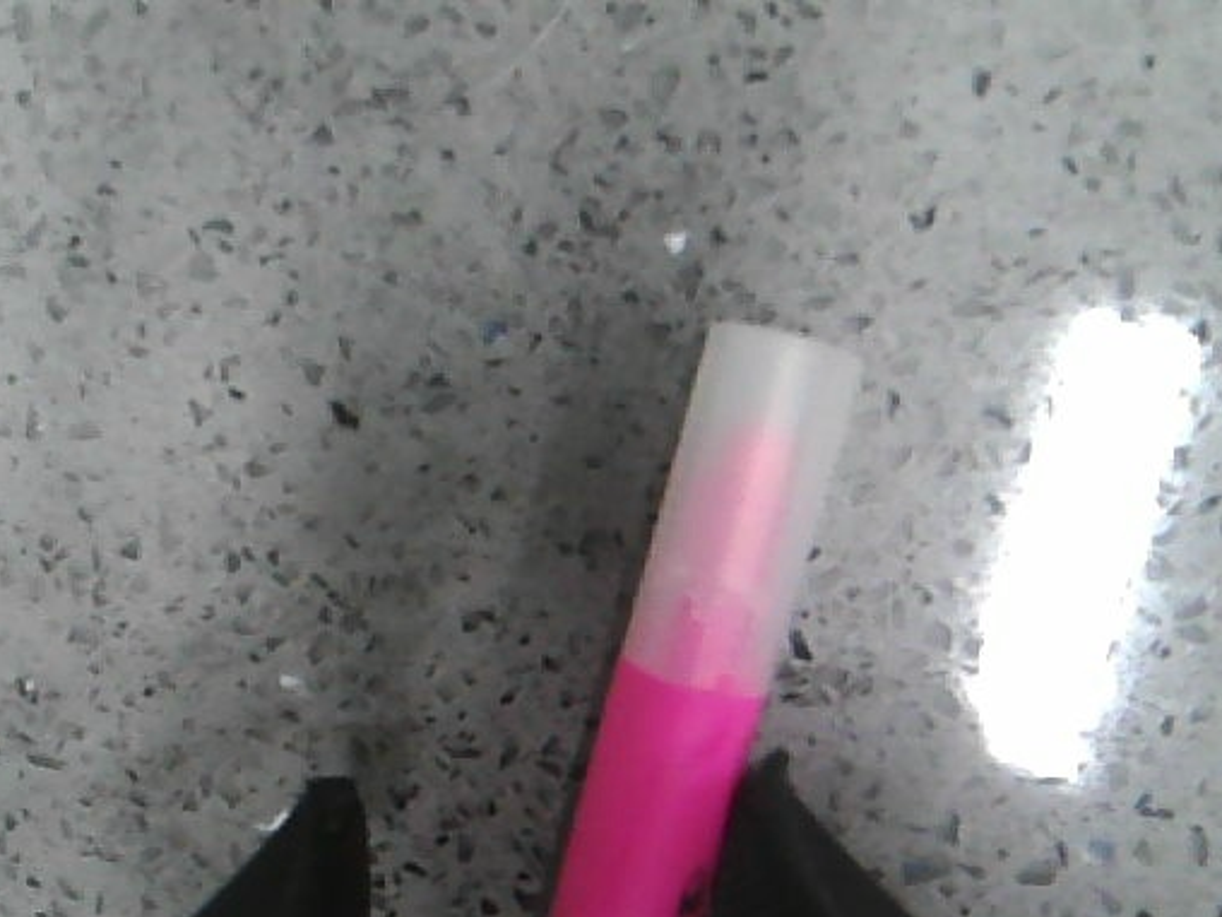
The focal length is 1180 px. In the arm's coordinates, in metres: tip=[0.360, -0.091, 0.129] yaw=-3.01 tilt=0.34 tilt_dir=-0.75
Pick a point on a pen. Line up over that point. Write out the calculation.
Pen: pixel (770, 403)
Where the gripper would land: (557, 846)
Offset right in the picture ≈ 0.019 m
Offset up in the picture ≈ 0.046 m
Picture right, in the arm's axes = (cos(yaw), sin(yaw)) = (cos(-3.01), sin(-3.01)) = (-0.991, -0.131)
Picture up, in the arm's axes = (-sin(yaw), cos(yaw)) = (0.131, -0.991)
Move = offset right × picture right + offset up × picture up = 0.019 × (-0.991, -0.131) + 0.046 × (0.131, -0.991) = (-0.013, -0.048) m
Goal = tip + move = (0.360, -0.091) + (-0.013, -0.048) = (0.347, -0.139) m
Length of the move = √((-0.013)² + (-0.048)²) = 0.050 m
Lined up already (within 0.02 m)? 0.050 ≥ 0.02, so no
